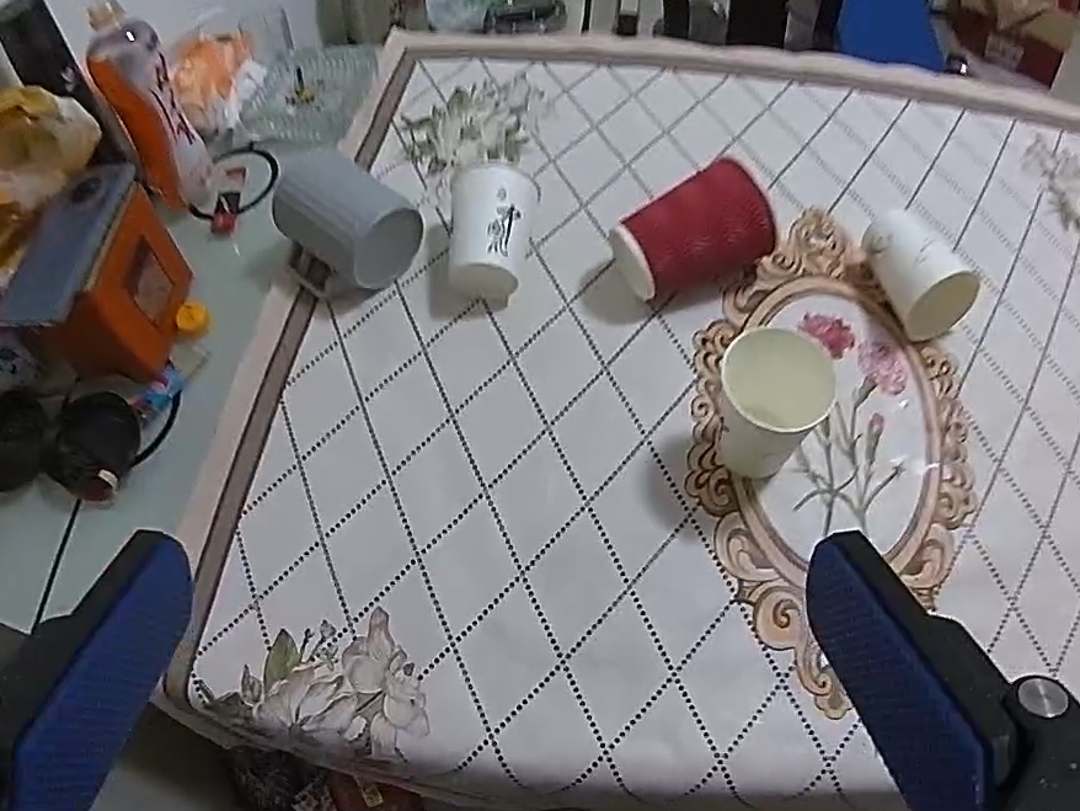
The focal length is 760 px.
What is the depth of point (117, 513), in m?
0.507
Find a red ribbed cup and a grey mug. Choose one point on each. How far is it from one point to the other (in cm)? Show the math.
Red ribbed cup: at (710, 228), depth ~ 52.6 cm
Grey mug: at (327, 206), depth ~ 56.1 cm
Difference across the image ~ 28.3 cm
Depth difference = 56.1 - 52.6 = 3.5 cm
Distance = sqrt(difference across the image**2 + depth difference**2) = sqrt(28.3**2 + 3.5**2) = 28.5 cm
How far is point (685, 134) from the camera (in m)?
0.681
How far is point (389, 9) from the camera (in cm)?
117.2
